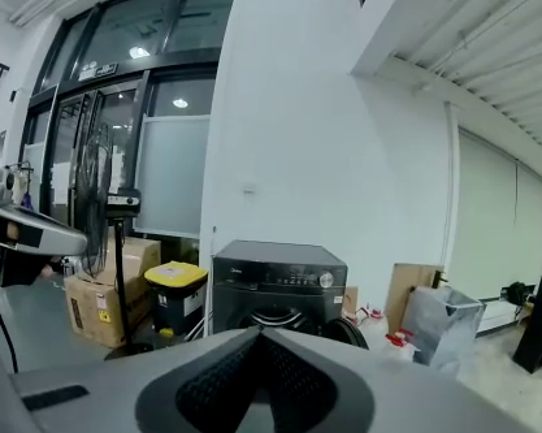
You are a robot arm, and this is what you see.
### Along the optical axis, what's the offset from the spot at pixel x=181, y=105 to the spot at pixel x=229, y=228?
-0.33 meters

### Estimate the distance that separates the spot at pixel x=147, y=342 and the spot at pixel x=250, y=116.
1.98 meters

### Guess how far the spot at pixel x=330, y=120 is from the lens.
1.55 meters

